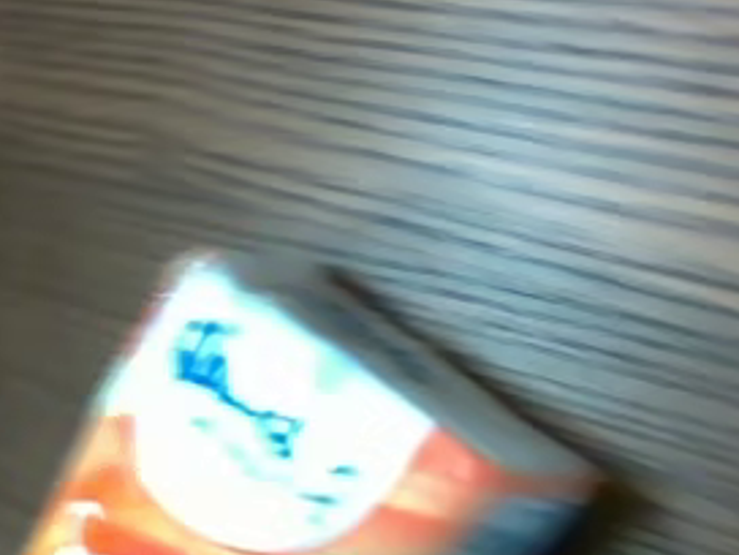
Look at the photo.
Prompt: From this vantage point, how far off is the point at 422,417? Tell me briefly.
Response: The point at 422,417 sits about 0.087 metres away.

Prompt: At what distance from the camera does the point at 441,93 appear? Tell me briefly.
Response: It's roughly 0.123 metres from the lens.

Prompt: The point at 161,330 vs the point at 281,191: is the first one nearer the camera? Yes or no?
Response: yes

